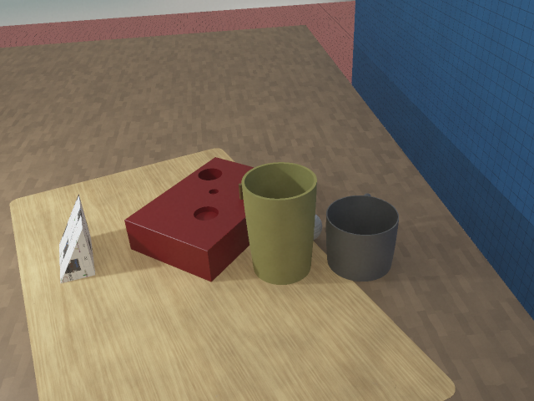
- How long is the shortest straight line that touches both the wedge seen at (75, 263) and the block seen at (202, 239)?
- 5.0 cm.
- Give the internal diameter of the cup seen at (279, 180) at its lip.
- 8.1 cm.
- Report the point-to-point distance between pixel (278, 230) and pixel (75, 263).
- 26.5 cm.
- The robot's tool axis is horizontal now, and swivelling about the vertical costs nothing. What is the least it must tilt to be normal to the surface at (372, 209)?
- 1°.
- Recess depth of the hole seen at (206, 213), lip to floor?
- 0.8 cm.
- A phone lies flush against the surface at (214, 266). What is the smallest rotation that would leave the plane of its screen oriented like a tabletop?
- 90°.
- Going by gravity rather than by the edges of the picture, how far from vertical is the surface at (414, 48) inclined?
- 0°.
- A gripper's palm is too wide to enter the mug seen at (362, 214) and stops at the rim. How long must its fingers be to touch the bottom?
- 6.4 cm.
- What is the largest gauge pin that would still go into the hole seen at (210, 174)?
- 3.6 cm.
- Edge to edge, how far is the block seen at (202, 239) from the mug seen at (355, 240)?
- 9.9 cm.
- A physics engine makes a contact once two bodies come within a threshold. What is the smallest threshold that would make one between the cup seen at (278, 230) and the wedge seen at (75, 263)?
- 19.9 cm.
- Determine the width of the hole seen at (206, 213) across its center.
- 3.3 cm.
